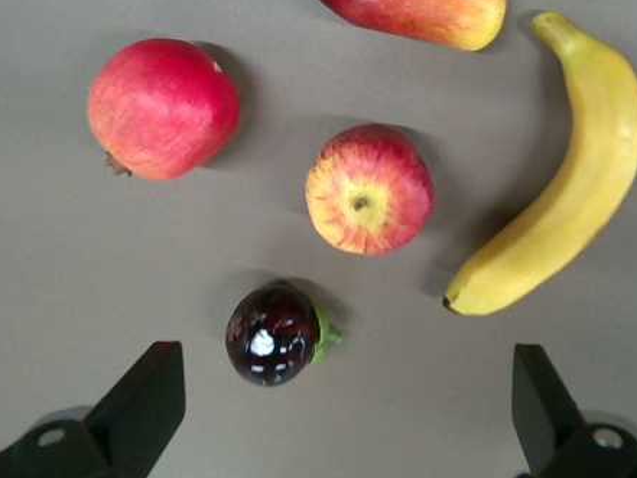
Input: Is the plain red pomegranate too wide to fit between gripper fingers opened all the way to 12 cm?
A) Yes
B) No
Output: B
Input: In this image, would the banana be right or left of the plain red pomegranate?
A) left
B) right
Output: B
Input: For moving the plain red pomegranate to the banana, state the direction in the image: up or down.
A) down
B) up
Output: A
